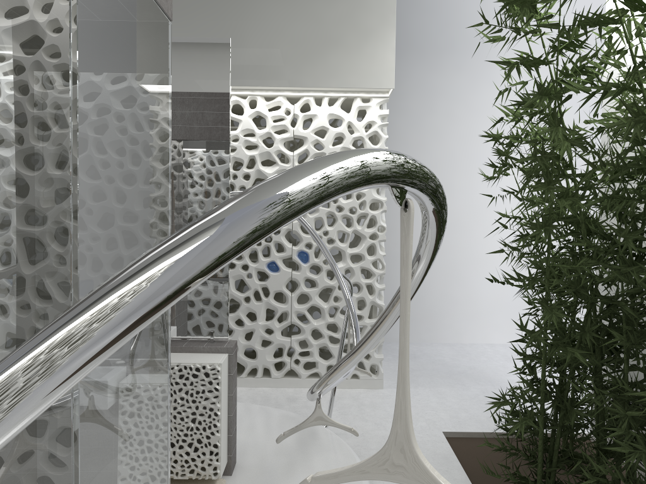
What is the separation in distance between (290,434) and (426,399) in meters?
3.29

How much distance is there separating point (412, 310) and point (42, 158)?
24.2 feet

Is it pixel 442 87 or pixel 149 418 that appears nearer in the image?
pixel 149 418

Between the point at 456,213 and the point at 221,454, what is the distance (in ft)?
18.8

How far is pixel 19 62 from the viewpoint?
4.12ft

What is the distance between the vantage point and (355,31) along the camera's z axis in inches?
215

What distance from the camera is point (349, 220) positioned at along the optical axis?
23.2 ft

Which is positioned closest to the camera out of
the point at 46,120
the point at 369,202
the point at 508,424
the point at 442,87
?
the point at 46,120

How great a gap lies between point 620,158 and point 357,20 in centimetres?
362

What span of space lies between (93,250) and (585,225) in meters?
2.87

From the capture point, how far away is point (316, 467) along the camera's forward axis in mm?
3789

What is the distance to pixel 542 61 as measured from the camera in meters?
3.08

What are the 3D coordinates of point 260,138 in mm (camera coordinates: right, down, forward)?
(-664, -1097, 5914)

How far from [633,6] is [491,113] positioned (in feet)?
18.5

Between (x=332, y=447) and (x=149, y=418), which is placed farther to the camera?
(x=332, y=447)

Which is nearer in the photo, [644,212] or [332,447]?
[644,212]

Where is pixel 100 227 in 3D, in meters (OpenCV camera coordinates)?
(-0.56, -0.04, 1.40)

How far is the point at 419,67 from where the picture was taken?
319 inches

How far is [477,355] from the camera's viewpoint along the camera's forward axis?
24.8ft

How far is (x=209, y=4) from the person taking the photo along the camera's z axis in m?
5.44

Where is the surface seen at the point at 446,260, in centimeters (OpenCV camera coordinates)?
(182, 27, 824)

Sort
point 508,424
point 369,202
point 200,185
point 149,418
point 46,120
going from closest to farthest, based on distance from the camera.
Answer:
point 46,120, point 149,418, point 508,424, point 200,185, point 369,202

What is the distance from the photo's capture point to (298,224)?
594 cm
